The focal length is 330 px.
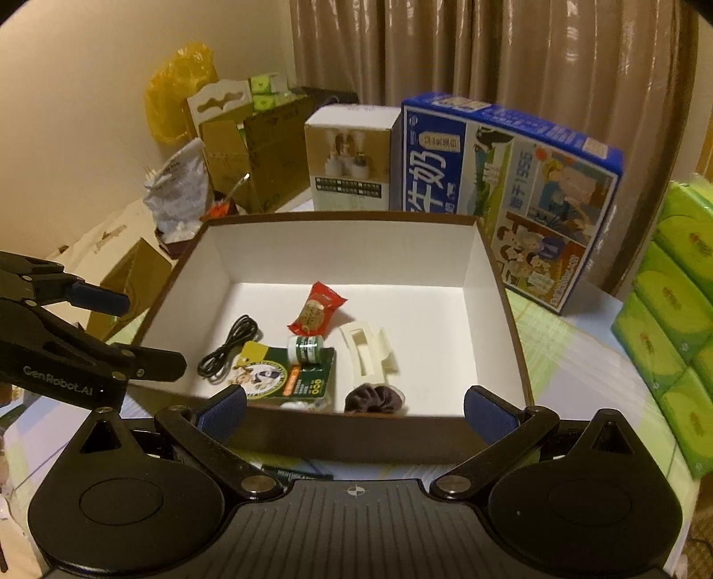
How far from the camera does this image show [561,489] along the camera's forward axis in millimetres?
48

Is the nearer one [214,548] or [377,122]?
[214,548]

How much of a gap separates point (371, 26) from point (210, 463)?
62.72 inches

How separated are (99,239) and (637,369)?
5.882 ft

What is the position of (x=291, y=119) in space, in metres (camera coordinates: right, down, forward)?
(-0.240, -0.716, 1.102)

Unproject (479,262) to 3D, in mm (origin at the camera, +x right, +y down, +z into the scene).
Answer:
(142, -52, 360)

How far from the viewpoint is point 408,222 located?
1.232 ft

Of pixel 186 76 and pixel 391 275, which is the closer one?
pixel 391 275

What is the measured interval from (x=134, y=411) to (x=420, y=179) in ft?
1.589

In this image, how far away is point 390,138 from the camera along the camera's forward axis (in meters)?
0.416

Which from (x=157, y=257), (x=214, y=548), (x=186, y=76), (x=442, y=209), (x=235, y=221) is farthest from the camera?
(x=186, y=76)

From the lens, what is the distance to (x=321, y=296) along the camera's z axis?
1.295ft

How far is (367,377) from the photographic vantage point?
1.077ft

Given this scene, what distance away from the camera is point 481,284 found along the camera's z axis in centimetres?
35.4

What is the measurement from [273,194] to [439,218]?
97.8cm

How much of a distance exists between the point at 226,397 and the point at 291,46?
1.999 m

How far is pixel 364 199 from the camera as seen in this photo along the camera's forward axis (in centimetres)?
50.3

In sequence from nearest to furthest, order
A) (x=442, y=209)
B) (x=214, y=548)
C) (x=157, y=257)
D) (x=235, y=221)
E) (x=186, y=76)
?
(x=214, y=548) < (x=235, y=221) < (x=442, y=209) < (x=157, y=257) < (x=186, y=76)

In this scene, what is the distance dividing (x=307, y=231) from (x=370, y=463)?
0.273 meters

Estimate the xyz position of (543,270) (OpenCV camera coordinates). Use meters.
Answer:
(0.243, -0.048, 0.380)

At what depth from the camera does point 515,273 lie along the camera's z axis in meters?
0.416

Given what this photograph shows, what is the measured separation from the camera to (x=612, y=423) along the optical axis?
0.069m

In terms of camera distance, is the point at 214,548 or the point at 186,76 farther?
the point at 186,76
